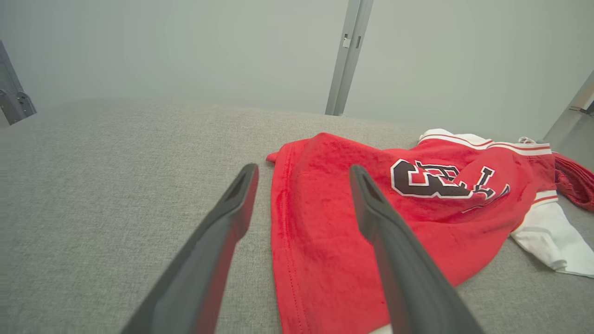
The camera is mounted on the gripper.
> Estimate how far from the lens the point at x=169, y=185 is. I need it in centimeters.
I'd estimate 23.9 cm.
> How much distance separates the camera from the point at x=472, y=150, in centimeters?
34.3 cm from the camera.
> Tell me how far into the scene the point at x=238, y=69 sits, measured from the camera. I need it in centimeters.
Close to 70.4 cm.
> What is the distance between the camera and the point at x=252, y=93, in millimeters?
Close to 751 mm.
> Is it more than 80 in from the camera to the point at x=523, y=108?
No.
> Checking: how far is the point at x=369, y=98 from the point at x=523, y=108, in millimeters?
They're about 671 mm apart.
